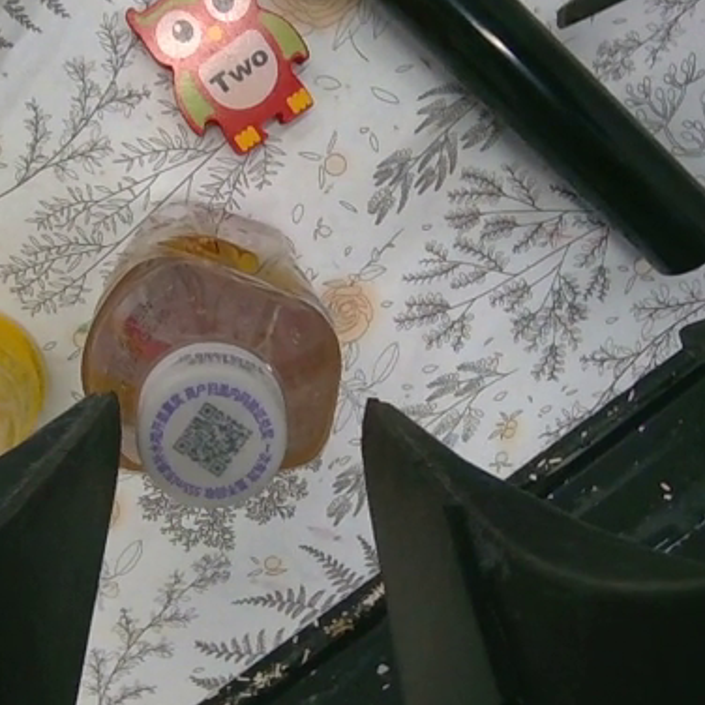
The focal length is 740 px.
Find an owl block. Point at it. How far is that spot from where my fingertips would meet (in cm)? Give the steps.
Where the fingertips would meet: pixel (241, 416), depth: about 14.9 cm
Owl block: pixel (231, 53), depth: about 28.2 cm
Ahead = object depth - fingertip depth = 28.2 - 14.9 = 13.3 cm
Right of the fingertips: about -0.5 cm
Down from the fingertips: about -12.3 cm
Distance = sqrt(ahead^2 + right^2 + down^2) = sqrt(13.3^2 + (-0.5)^2 + (-12.3)^2) = 18.1 cm
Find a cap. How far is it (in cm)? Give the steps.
Position in the image: (210, 404)
Edge pixels: (211, 344), (211, 507)
Size in the image = 507 - 344 = 163 px
Real size: about 3.2 cm
Distance from the camera = focal length * real size / size in the image = 740 * 3.2 / 163 = 14.5 cm
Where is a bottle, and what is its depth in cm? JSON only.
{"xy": [214, 347], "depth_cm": 14.6}
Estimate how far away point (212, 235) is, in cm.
21.5
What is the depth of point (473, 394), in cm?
33.9
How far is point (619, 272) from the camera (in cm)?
33.0
